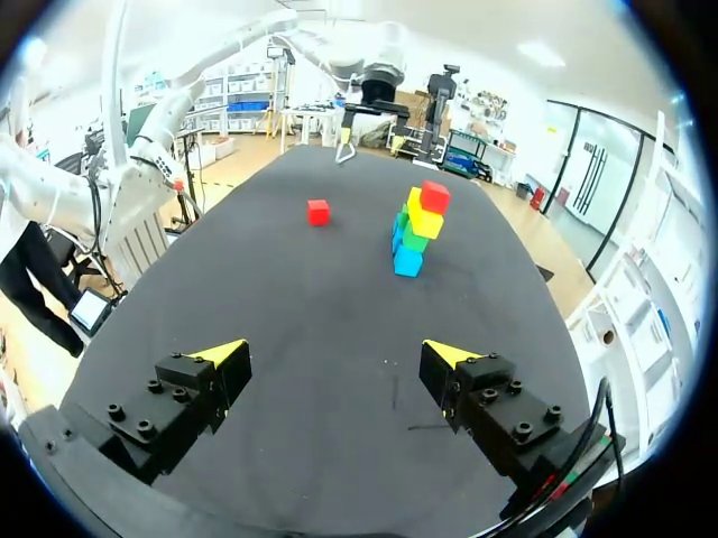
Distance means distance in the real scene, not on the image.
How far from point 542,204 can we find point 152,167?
5.104m

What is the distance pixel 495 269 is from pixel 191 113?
3661 millimetres

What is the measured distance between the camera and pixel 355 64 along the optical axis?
0.393m

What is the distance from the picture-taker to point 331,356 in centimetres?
21.3

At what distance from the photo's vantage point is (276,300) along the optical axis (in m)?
0.255

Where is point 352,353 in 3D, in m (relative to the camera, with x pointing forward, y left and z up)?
(0.218, -0.008, -0.089)

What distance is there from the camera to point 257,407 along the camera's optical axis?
0.163 metres

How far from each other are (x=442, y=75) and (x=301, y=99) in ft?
9.071

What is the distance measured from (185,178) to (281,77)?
4430mm

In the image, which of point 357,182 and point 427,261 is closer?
point 427,261

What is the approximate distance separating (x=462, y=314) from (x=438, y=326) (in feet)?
0.153

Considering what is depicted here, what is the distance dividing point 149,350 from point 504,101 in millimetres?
5343

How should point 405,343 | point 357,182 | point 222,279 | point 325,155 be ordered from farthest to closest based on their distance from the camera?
point 325,155
point 357,182
point 222,279
point 405,343

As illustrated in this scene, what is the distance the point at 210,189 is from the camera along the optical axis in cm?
214.7

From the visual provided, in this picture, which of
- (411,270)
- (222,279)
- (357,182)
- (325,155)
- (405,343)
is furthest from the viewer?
(325,155)

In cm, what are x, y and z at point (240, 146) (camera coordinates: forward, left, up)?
(344.1, 177.2, 197.6)

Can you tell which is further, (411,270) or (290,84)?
(290,84)

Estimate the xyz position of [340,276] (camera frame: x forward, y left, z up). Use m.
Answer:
(0.298, 0.005, -0.019)

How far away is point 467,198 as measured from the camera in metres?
0.594

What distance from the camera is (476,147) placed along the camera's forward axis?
144.46 inches

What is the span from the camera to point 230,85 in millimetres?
3494

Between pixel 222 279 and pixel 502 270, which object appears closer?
pixel 222 279

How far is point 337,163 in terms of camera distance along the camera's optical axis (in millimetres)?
641
